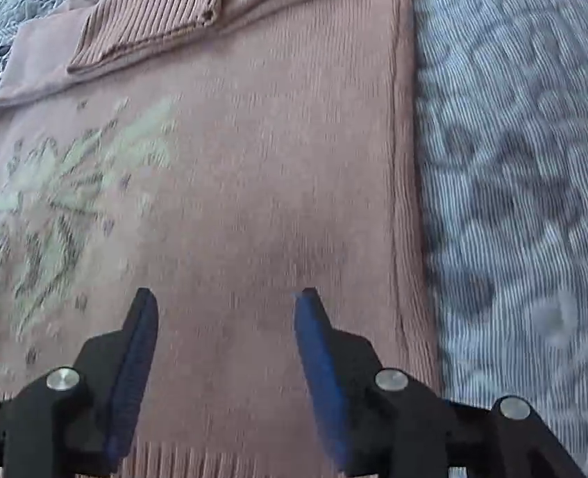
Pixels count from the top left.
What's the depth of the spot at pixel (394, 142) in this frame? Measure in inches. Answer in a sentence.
The camera sees the spot at pixel (394, 142) at a depth of 7.9 inches.
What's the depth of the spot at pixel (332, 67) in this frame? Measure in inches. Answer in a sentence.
The camera sees the spot at pixel (332, 67) at a depth of 9.4 inches.
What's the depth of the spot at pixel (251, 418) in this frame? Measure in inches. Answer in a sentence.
The camera sees the spot at pixel (251, 418) at a depth of 7.9 inches.
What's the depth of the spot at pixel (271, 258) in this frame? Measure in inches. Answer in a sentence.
The camera sees the spot at pixel (271, 258) at a depth of 8.6 inches.
